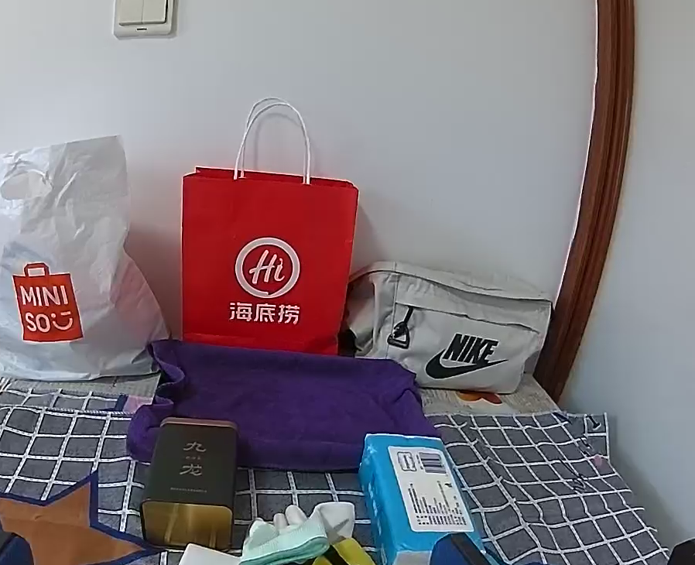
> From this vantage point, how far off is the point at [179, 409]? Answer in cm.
53.1 centimeters
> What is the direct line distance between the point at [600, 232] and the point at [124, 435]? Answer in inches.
34.5 inches
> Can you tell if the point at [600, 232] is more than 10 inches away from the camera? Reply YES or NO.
YES
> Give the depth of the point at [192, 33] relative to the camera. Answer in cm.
61.3 centimeters
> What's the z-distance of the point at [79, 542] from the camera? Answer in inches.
12.5 inches
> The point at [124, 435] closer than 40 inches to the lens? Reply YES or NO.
YES
